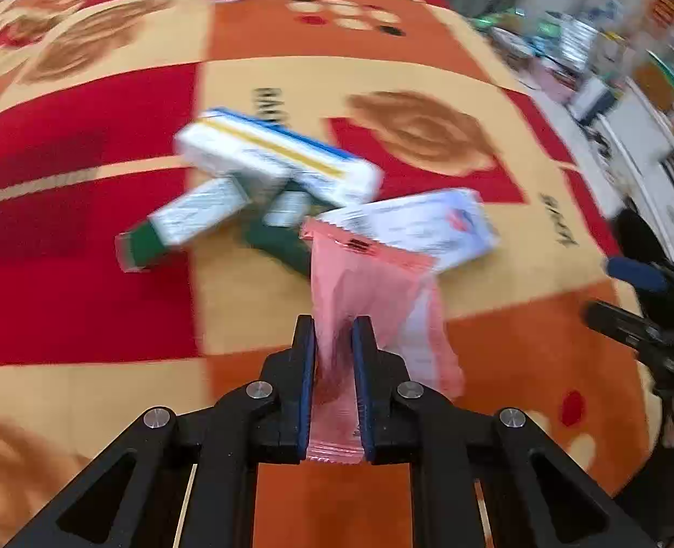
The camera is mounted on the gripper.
Point (355, 262) appears at a camera distance of 12.3 centimeters.
The camera is separated from point (211, 142) by 18.3 centimeters.
The picture puts point (580, 27) at a depth of 114.0 centimeters.
Comparing point (535, 311) and point (549, 147), the more distant object is point (549, 147).
The camera sees point (255, 139) at a depth of 19.3 centimeters.
